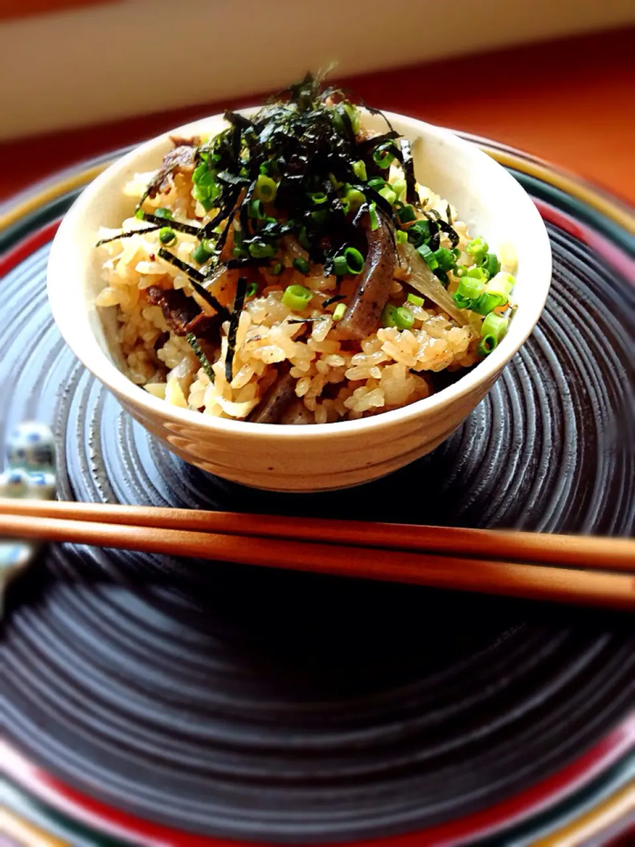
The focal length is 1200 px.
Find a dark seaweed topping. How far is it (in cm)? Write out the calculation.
Location: (290, 183)
Opposite edges: (148, 221), (410, 153)
Span in pixels = sqrt((410 - 148)^2 + (221 - 153)^2) = 271 px
Physical span: about 6.5 cm
Depth = focal length * physical span / span in pixels = 1200 * 6.5 / 271 = 28.8 cm
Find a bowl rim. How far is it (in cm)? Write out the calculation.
Location: (287, 431)
Opposite edges: (50, 302), (538, 316)
Span in pixels = sqrt((538 - 50)^2 + (316 - 302)^2) = 488 px
Physical span: about 10.9 cm
Depth = focal length * physical span / span in pixels = 1200 * 10.9 / 488 = 26.8 cm
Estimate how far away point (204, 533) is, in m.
0.283
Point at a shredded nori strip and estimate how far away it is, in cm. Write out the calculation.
Location: (235, 325)
Opposite edges: (227, 380), (242, 276)
Span in pixels = sqrt((242 - 227)^2 + (380 - 276)^2) = 105 px
Physical span: about 2.5 cm
Depth = focal length * physical span / span in pixels = 1200 * 2.5 / 105 = 28.6 cm
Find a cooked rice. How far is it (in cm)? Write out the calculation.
Location: (272, 333)
Opposite edges: (96, 299), (472, 363)
Span in pixels = sqrt((472 - 96)^2 + (363 - 299)^2) = 381 px
Physical span: about 8.9 cm
Depth = focal length * physical span / span in pixels = 1200 * 8.9 / 381 = 28.0 cm
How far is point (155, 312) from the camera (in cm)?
29.8
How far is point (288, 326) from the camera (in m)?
0.277
